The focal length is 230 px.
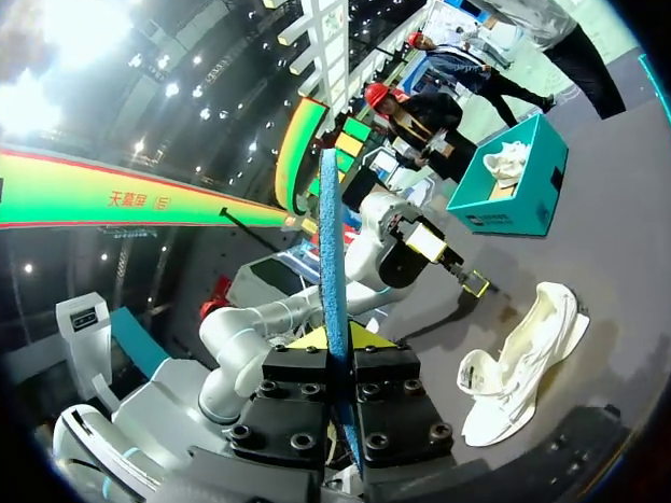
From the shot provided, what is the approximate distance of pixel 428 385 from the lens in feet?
1.593

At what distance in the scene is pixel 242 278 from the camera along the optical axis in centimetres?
540.7

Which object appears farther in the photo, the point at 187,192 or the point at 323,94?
the point at 323,94

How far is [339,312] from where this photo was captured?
8.7 centimetres

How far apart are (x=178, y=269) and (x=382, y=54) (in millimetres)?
10488

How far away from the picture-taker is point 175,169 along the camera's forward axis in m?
4.457

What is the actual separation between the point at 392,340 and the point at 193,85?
19.470 feet

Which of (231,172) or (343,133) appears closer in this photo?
(231,172)

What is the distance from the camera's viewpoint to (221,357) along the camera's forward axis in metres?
0.413

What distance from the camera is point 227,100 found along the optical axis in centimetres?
439.9

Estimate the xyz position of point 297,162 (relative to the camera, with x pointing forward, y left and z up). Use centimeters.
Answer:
(709.7, 126.4, 295.2)

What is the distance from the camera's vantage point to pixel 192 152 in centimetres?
458.6

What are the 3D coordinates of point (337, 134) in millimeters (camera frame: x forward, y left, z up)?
(7067, -56, 3996)

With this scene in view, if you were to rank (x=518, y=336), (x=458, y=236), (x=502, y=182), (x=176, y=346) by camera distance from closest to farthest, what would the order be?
(x=518, y=336)
(x=502, y=182)
(x=458, y=236)
(x=176, y=346)

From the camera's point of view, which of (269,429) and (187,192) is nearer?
(269,429)

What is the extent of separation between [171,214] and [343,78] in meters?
7.199

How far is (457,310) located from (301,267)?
649.8 cm

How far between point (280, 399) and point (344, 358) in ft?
0.104

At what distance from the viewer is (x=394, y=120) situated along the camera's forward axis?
4.674ft

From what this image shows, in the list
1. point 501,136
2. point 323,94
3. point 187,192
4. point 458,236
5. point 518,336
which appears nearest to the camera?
point 518,336

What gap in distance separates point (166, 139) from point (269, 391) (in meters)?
6.013

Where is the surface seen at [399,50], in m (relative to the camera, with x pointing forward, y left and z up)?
(5.662, -2.287, 7.337)

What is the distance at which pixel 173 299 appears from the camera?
19.745ft
